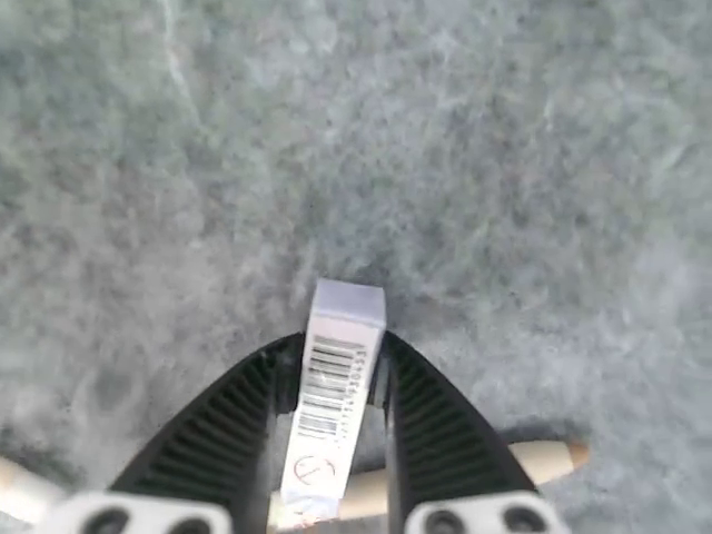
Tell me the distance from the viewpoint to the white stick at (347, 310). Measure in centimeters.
Approx. 11.0 cm.
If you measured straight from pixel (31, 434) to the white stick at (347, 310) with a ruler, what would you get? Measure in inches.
Approx. 4.3 in.
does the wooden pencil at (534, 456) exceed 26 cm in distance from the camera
No.
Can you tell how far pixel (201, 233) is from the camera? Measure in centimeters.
Approx. 12.1 cm.
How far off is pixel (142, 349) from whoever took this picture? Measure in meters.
Approx. 0.134 m.
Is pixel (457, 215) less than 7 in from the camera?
Yes.
